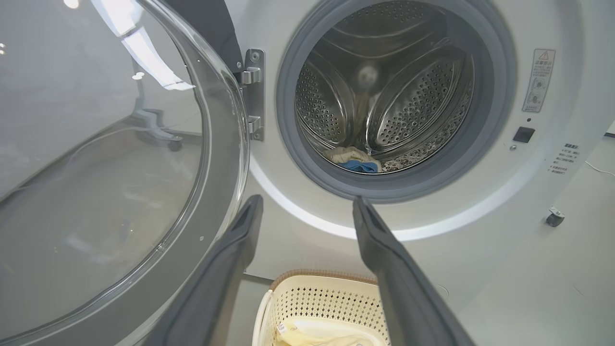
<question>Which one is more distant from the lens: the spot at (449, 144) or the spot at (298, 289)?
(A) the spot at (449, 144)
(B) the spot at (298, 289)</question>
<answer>B</answer>
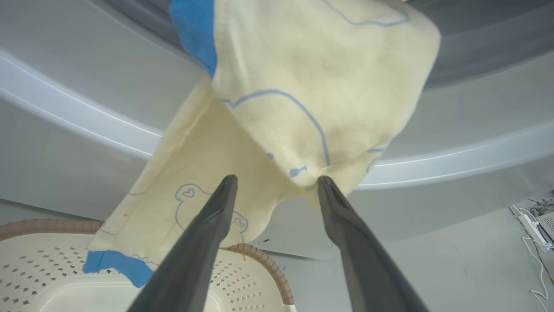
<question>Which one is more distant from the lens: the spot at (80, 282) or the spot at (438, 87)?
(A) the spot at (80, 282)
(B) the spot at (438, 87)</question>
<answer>A</answer>
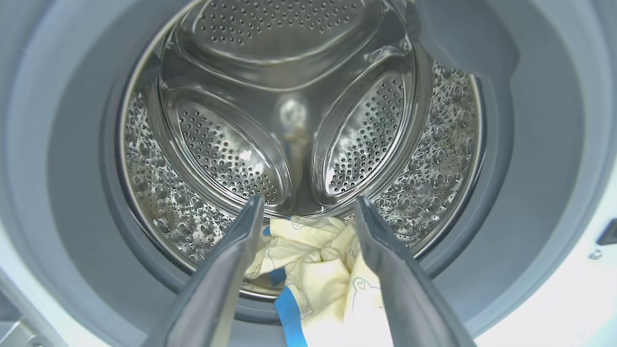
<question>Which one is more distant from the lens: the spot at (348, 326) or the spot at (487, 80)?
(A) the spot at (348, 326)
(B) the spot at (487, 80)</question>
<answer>A</answer>
